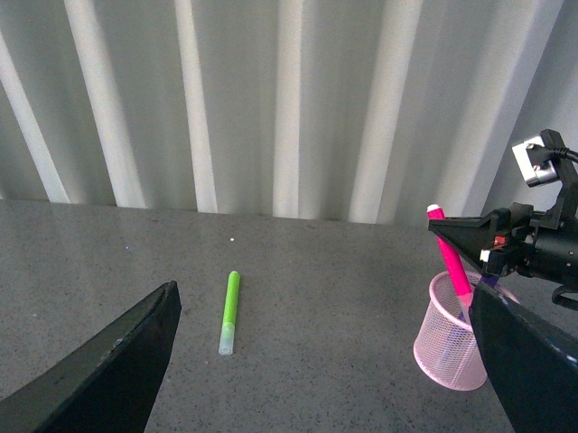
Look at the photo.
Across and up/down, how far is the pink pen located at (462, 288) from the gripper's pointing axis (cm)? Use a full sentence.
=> To center the pink pen located at (462, 288) on the tool axis, the gripper moves 15.9 centimeters right and 15.9 centimeters down.
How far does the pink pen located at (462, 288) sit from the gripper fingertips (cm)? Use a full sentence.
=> The pink pen located at (462, 288) sits 29.4 centimeters from the gripper's fingertips.
